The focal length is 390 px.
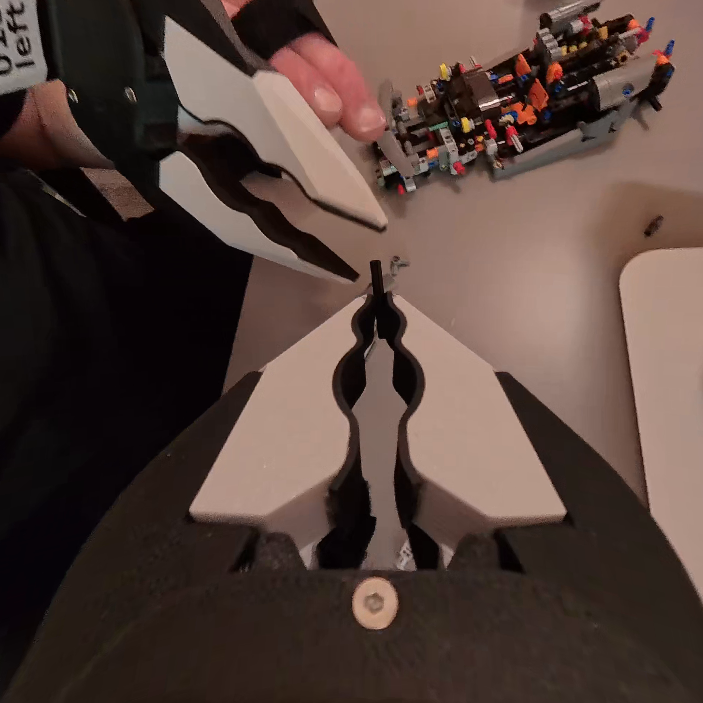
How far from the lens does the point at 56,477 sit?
28.3 centimetres

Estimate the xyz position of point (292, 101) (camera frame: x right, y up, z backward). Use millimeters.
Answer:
(-20, 88, -134)

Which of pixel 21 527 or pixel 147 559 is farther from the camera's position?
pixel 21 527

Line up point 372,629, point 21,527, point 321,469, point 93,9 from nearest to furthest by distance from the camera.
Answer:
point 372,629 < point 321,469 < point 93,9 < point 21,527

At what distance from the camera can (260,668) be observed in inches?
1.83

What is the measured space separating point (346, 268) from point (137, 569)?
0.12m

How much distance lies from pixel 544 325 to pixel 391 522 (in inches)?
6.89

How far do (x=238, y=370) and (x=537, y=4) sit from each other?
46.4 cm

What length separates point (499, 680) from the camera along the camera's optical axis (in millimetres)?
44

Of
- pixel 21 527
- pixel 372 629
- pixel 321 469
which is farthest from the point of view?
pixel 21 527

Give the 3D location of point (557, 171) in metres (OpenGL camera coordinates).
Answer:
(0.173, 0.151, -0.305)

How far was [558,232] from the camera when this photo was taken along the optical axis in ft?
0.95

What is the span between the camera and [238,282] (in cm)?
37.4

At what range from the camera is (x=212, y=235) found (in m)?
0.18

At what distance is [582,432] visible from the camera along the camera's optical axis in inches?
9.69

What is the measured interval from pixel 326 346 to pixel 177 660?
68 mm

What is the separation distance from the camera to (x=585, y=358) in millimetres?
259

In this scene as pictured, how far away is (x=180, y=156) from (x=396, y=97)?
9.75 inches

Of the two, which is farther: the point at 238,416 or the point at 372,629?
the point at 238,416

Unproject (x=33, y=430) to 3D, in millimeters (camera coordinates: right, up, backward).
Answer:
(-200, -49, -266)

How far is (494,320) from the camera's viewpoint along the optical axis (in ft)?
0.93

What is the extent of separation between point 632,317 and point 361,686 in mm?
292
